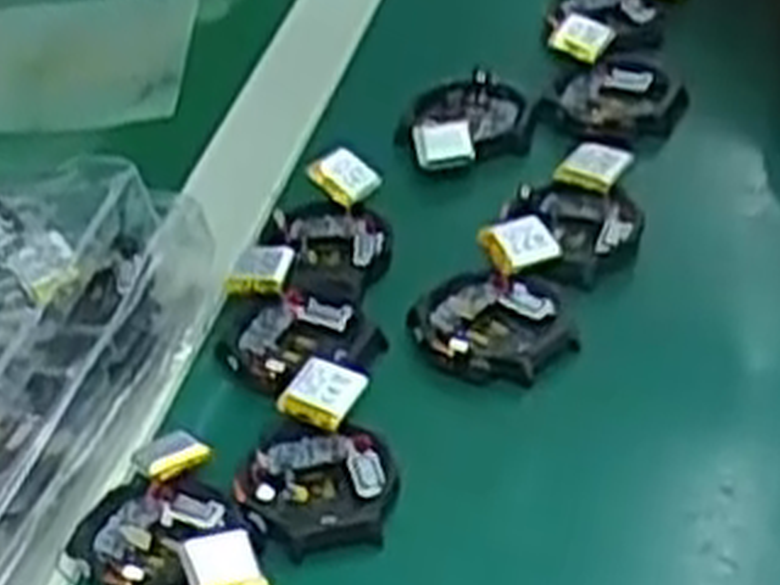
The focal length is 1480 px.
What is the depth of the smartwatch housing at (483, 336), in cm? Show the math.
Edges: (406, 324), (578, 336)
True size ≈ 5.8 cm
Apparent size = √((578 − 406)² + (336 − 324)²) = 172 px
Distance from the camera = focal length × true size ÷ apparent size = 1480 × 5.8 ÷ 172 = 49.9 cm
